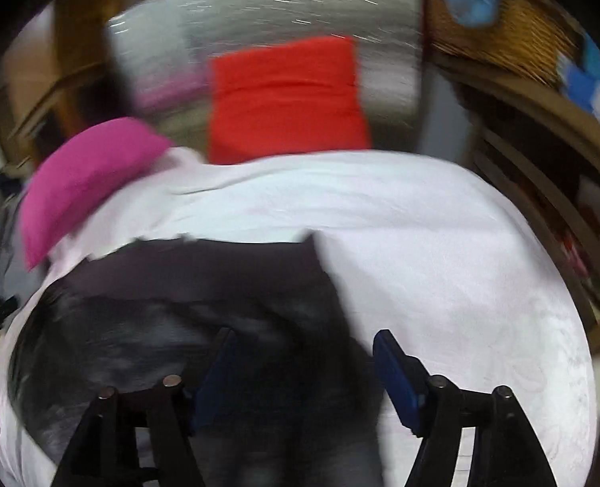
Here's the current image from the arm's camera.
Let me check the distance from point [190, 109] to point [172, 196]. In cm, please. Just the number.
47.9

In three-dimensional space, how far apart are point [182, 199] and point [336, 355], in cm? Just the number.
39.8

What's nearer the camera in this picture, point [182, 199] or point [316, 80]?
point [182, 199]

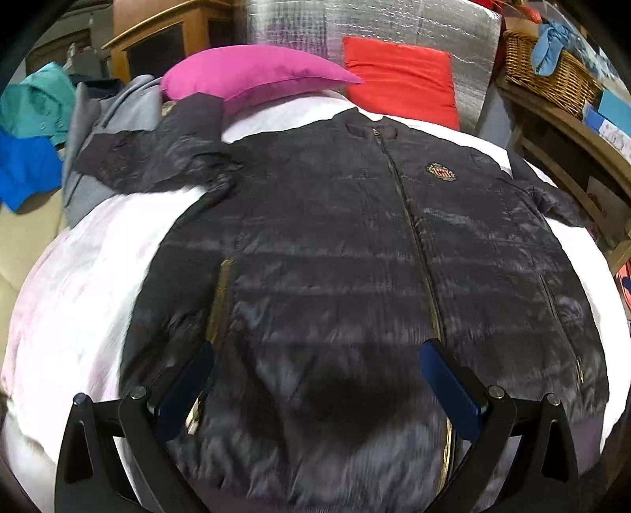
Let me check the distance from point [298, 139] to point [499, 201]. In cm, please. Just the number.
33.1

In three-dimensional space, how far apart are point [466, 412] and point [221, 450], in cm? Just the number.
13.2

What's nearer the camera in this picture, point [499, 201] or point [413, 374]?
point [413, 374]

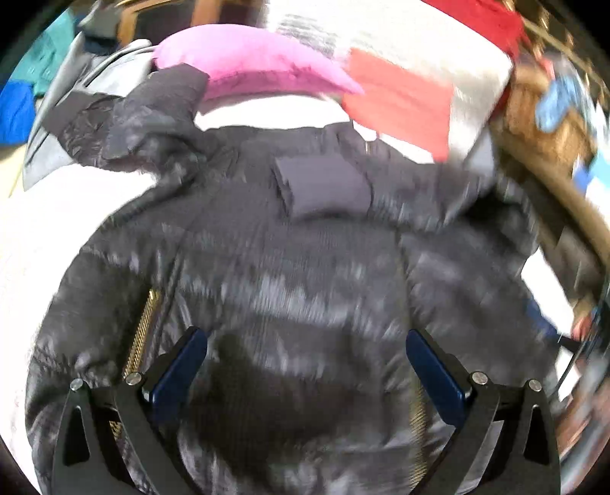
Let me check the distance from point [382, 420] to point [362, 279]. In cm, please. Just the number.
10.4

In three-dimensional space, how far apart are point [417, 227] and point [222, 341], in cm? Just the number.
22.9

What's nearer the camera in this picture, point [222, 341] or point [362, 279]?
point [222, 341]

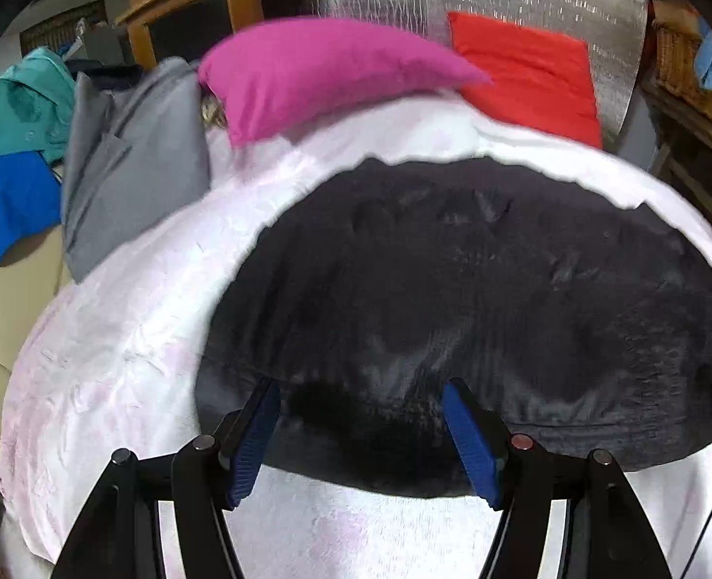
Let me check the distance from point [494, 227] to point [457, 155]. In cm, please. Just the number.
23.6

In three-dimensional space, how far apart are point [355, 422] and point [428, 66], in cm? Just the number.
42.4

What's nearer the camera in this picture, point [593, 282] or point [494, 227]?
point [593, 282]

